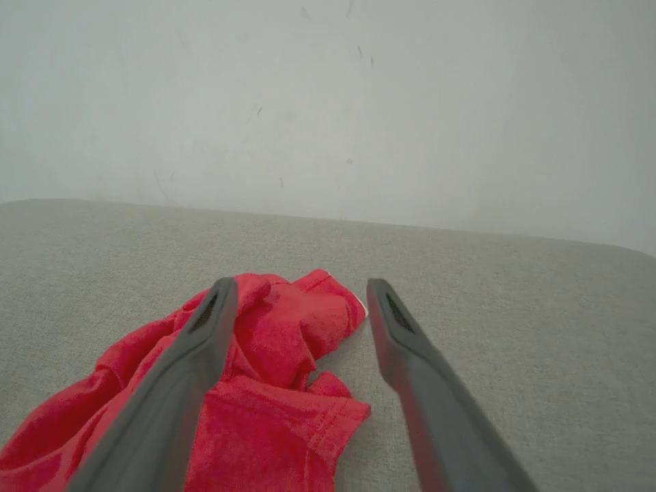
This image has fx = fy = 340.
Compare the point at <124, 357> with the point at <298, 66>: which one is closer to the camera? The point at <124, 357>.
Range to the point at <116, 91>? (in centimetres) Roughly 59.2 cm.
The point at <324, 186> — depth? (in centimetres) Roughly 61.6 cm.
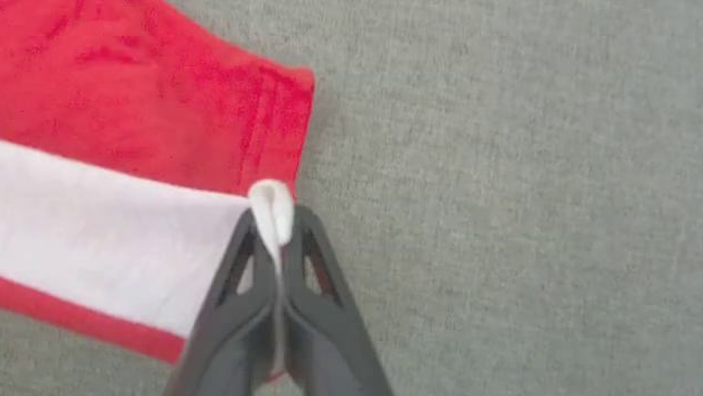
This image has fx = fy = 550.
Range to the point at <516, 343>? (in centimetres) Roughly 20.3 cm.
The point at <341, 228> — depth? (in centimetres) Roughly 20.1 cm.
